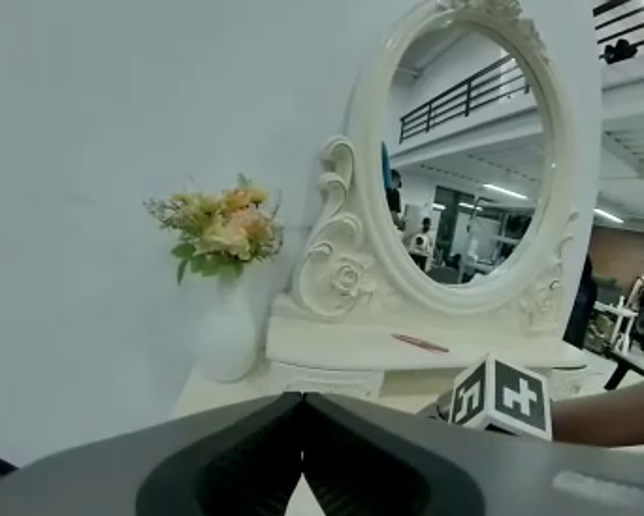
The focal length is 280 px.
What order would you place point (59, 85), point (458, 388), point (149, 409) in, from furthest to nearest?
point (149, 409) > point (59, 85) > point (458, 388)

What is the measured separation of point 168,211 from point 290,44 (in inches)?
14.44

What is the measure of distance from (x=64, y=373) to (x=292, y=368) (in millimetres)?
582

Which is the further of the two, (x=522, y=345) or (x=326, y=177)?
(x=522, y=345)

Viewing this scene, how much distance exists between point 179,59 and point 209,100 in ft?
0.338

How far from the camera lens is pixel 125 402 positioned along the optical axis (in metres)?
0.525

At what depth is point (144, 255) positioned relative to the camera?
1.548 ft

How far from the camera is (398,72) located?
472 mm

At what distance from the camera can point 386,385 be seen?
508 millimetres

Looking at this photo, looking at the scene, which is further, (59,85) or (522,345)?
(522,345)

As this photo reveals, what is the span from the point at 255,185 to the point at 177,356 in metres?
0.384

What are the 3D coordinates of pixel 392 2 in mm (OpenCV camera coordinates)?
(147, -498, 440)

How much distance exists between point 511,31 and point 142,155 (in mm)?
806

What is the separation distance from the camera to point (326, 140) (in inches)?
19.00

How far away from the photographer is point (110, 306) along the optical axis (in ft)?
1.574

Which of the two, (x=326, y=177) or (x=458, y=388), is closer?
(x=458, y=388)

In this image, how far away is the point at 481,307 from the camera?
563 mm

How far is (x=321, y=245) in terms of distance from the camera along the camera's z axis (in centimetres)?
48.9

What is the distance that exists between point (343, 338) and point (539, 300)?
0.498 meters

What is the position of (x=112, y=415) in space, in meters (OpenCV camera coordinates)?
(-0.498, 0.383, 0.526)

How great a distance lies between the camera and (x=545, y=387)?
0.199m

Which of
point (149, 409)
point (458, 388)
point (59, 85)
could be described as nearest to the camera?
point (458, 388)

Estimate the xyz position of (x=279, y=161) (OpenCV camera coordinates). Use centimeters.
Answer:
(-7.3, -17.1, 47.9)
